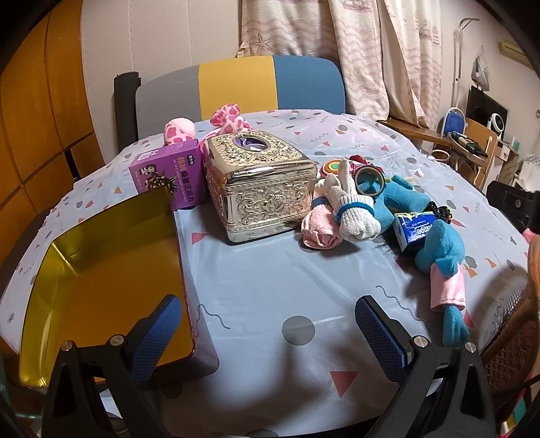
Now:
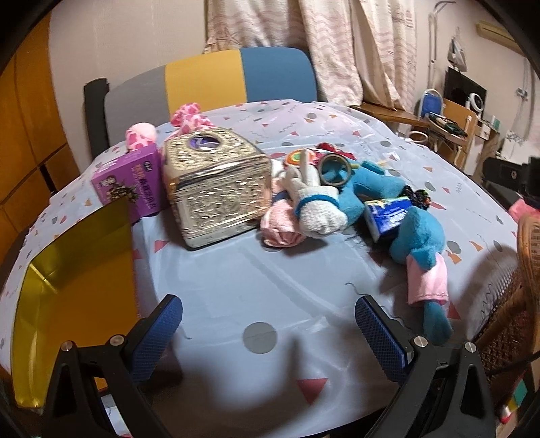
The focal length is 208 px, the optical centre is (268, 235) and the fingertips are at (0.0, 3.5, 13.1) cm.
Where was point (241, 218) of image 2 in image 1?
[283, 218]
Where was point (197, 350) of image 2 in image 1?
[234, 339]
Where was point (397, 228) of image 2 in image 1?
[423, 239]
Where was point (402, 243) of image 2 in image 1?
[427, 252]
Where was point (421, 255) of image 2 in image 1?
[445, 263]
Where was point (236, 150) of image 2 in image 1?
[284, 153]
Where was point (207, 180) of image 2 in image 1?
[258, 178]
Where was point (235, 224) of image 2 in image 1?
[277, 224]
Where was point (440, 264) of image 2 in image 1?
[460, 273]
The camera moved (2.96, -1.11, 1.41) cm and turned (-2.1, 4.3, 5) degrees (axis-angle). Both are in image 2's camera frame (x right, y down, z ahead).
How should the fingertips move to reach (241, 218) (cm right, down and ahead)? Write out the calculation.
In image 1: (283, 218)
Lens distortion: small
Without the rotation = (283, 218) rotated by (2.1, -4.3, -5) degrees = (266, 210)
Parallax in x = 266 − 241 = 25 px
Pixels from centre = 266 − 268 = -2 px
Depth = (focal length × move right − pixels from centre × move ahead) / parallax = (208 × 2.96 − (-2) × 1.41) / 25 = (615.68 − (-2.82)) / 25 = 618.5 / 25 = 24.7 cm
Right of the camera = (x − centre x) × depth / focal length = (241 − 268) × 24.7 / 208 = -3.2 cm
Down from the camera = (y − centre y) × depth / focal length = (218 − 235) × 24.7 / 208 = -2.0 cm
From the fingertips = (right, down, depth) − fingertips = (-3.2, -2.0, 24.7) − (0.0, 3.5, 13.1) = (-3.2, -5.5, 11.6) cm
Between the fingers? no
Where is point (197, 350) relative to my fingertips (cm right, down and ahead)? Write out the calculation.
In image 1: (234, 339)
Lens distortion: too large to triangulate
Depth by eye ≈ 16.0 cm
Right of the camera ≈ -6.4 cm
Down from the camera ≈ 10.4 cm
From the fingertips = (right, down, depth) − fingertips = (-6.4, 10.4, 16.0) − (0.0, 3.5, 13.1) = (-6.4, 6.9, 2.9) cm
Between the fingers? no
